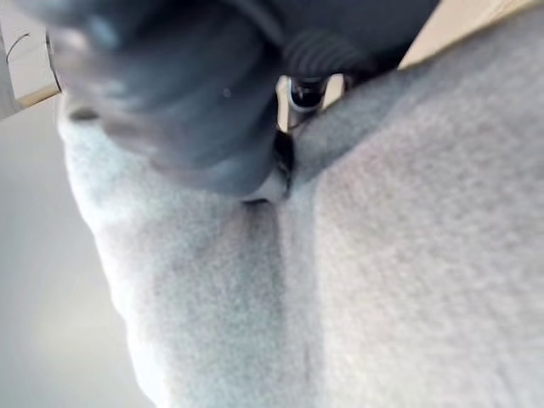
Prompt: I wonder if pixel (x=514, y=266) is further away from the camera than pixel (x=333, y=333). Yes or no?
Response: No.

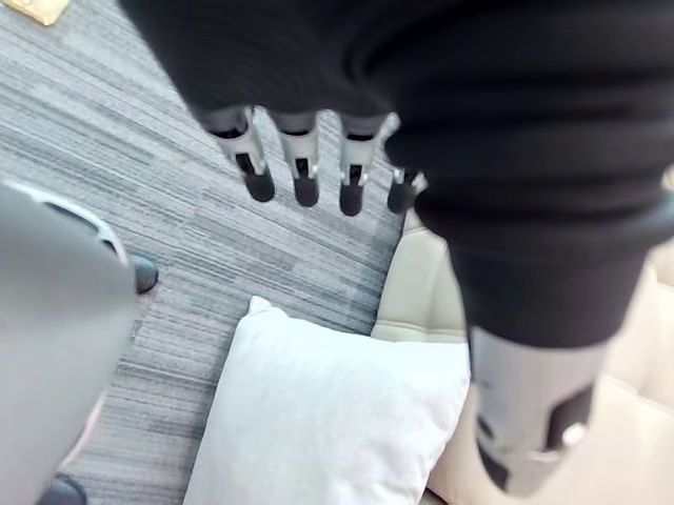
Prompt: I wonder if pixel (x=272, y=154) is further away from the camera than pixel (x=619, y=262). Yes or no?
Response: Yes.

